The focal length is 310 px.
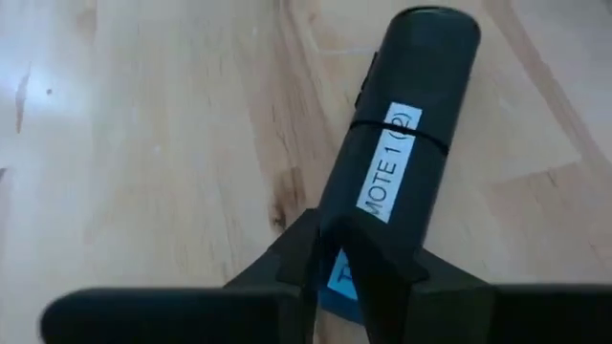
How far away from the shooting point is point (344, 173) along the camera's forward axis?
0.111m

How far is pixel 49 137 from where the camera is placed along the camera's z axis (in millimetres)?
165

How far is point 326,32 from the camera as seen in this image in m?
0.169

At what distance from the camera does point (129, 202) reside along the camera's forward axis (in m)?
0.146

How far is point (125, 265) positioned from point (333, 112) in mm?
117

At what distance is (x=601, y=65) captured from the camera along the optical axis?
0.465ft

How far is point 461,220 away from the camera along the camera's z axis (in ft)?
0.410

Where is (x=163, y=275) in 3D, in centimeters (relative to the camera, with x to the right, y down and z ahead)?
(-6.0, 4.4, 13.1)

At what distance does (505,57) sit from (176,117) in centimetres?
16.7

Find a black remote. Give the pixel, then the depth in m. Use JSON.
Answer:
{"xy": [402, 143], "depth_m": 0.111}

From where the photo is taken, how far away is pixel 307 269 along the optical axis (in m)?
0.064

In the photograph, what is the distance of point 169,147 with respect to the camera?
6.06 inches

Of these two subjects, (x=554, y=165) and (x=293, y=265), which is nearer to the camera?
(x=293, y=265)

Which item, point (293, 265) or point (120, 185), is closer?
point (293, 265)

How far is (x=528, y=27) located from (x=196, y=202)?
184mm

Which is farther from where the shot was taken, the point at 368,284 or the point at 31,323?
the point at 31,323

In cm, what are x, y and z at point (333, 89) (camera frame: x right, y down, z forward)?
(1.4, -4.1, 15.5)

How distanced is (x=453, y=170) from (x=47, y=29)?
254mm
